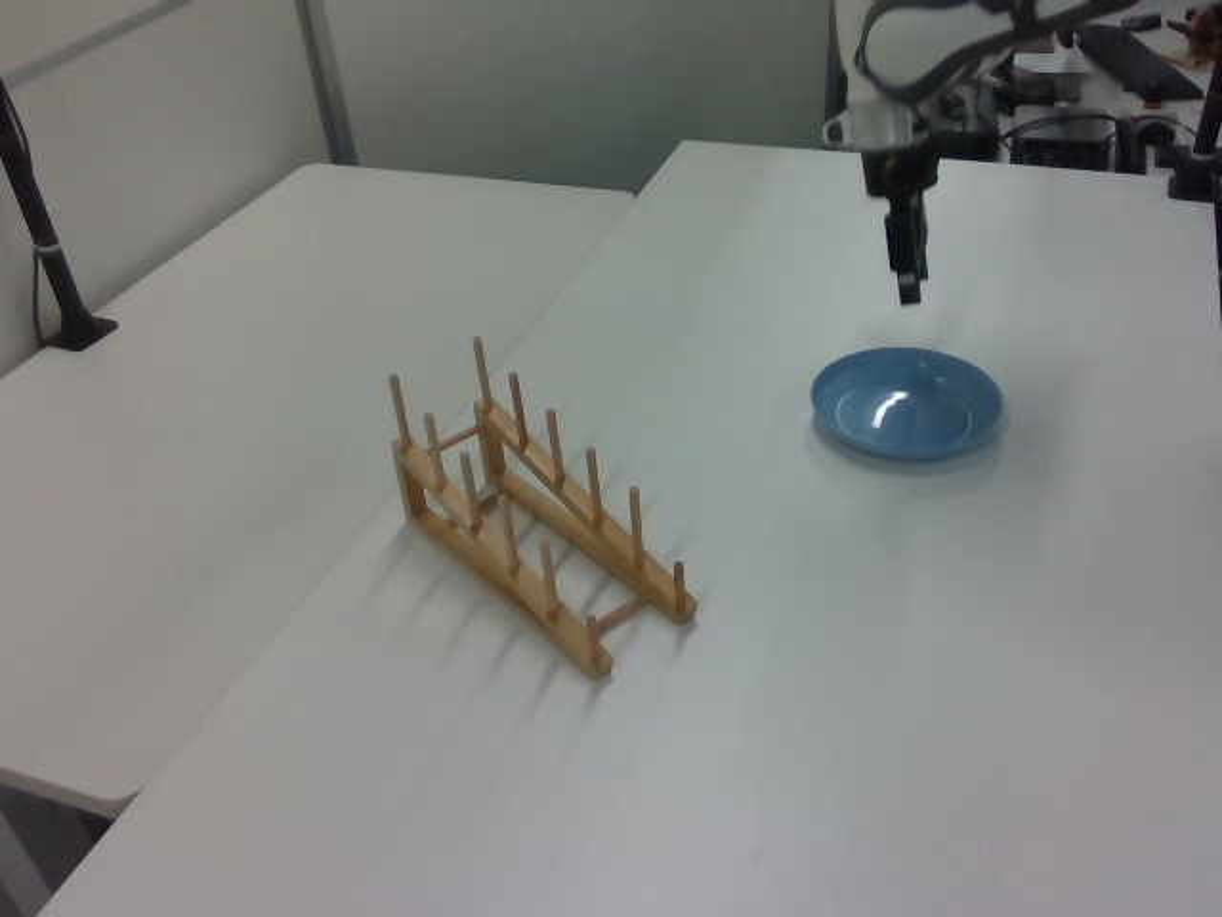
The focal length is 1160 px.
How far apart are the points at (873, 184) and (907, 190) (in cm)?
3.7
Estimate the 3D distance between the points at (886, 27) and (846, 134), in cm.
19.6
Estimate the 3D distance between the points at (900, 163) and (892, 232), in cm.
7.2
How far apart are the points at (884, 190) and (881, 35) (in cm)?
20.0
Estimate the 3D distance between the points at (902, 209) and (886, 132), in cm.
8.2
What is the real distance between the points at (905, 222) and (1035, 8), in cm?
26.2
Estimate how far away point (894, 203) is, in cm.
122.0
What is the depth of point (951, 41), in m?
1.02
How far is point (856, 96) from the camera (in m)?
1.19
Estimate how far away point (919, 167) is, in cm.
120.6
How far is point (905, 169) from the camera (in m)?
1.20
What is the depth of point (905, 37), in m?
1.04
